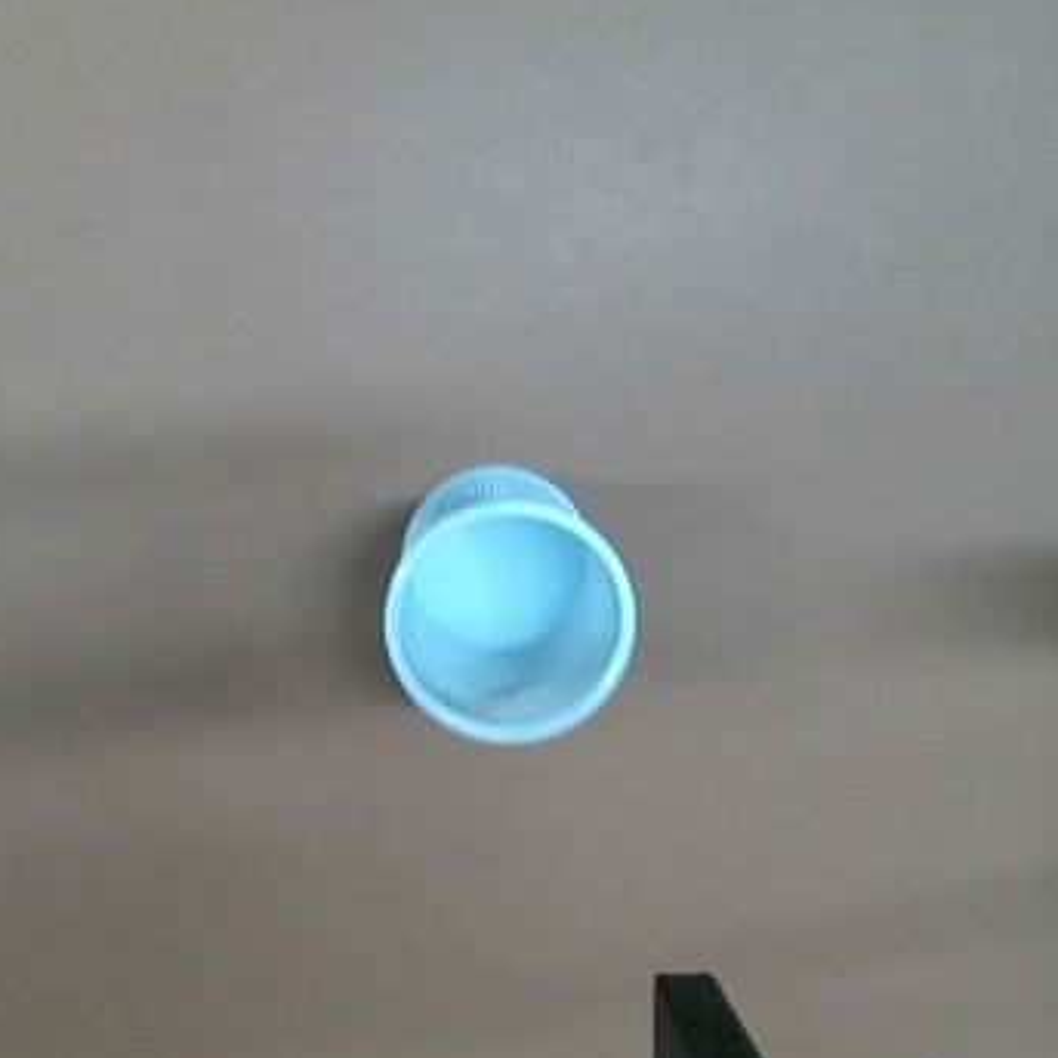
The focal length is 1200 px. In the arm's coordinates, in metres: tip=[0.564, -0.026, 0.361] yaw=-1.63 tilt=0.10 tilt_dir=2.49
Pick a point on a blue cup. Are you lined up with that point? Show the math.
Blue cup: at (507, 621)
Going straight down, the gripper lands at: (396, 535)
Error right in the picture ≈ 0.048 m
Error up in the picture ≈ -0.035 m
Picture right, in the arm's axes = (cos(yaw), sin(yaw)) = (cos(-1.63), sin(-1.63)) = (-0.059, -0.998)
Picture up, in the arm's axes = (-sin(yaw), cos(yaw)) = (0.998, -0.059)
Move = error right · picture right + error up · picture up = 0.048 · (-0.059, -0.998) + (-0.035) · (0.998, -0.059) = (-0.038, -0.046) m
New position = tip + move = (0.564, -0.026) + (-0.038, -0.046) = (0.526, -0.072) m
Distance to move = √((-0.038)² + (-0.046)²) = 0.060 m
Lined up (within 0.02 m)? 0.060 ≥ 0.02, so no
